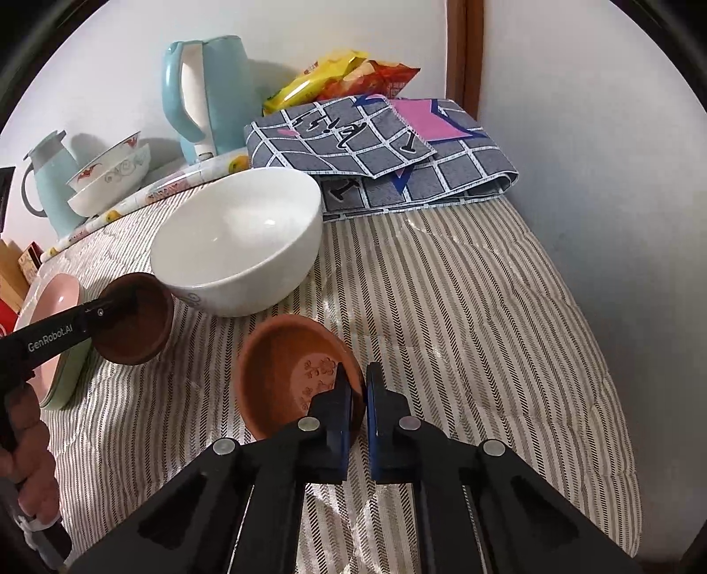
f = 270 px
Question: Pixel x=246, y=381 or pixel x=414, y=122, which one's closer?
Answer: Pixel x=246, y=381

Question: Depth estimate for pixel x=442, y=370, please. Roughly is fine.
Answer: 6 in

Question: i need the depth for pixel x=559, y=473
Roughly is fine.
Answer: 4 in

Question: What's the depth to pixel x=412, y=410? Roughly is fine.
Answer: 5 in

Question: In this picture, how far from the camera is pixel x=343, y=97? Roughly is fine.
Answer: 10 in

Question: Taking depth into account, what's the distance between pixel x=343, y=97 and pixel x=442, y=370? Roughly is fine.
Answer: 12 in

